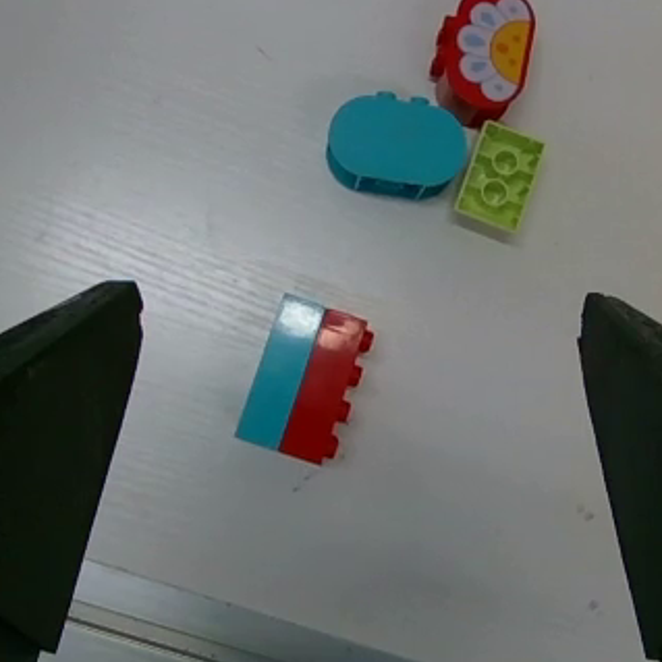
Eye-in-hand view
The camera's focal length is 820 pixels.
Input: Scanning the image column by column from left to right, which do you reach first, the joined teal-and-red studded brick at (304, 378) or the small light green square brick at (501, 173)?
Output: The joined teal-and-red studded brick
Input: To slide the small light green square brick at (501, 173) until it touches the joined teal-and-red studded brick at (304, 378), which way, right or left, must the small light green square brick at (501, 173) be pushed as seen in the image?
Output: Left
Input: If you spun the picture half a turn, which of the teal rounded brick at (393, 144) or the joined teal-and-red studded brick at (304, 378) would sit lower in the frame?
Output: The teal rounded brick
